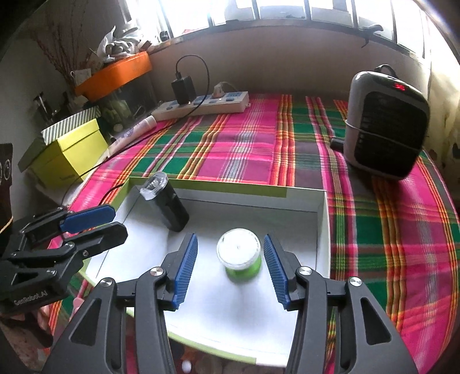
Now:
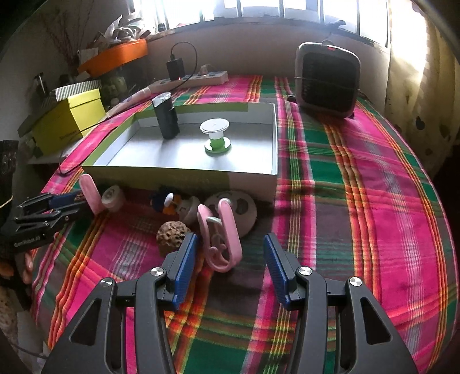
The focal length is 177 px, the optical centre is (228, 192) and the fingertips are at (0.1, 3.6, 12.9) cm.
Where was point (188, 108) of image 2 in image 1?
[197, 185]
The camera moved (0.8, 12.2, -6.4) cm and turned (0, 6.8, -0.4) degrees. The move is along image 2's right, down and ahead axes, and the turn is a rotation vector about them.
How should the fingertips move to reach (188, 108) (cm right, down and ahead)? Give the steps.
Match in image 1: (197, 185)
Lens distortion: too large to triangulate
Estimated depth ≈ 24.9 cm
Right of the camera ≈ -6.3 cm
Down from the camera ≈ -13.1 cm
Offset = (right, down, depth) - fingertips = (-6.3, -13.1, 24.9) - (0.1, 3.6, 12.9) = (-6.4, -16.7, 12.0) cm
If I closed now, would that point be between the fingertips? no
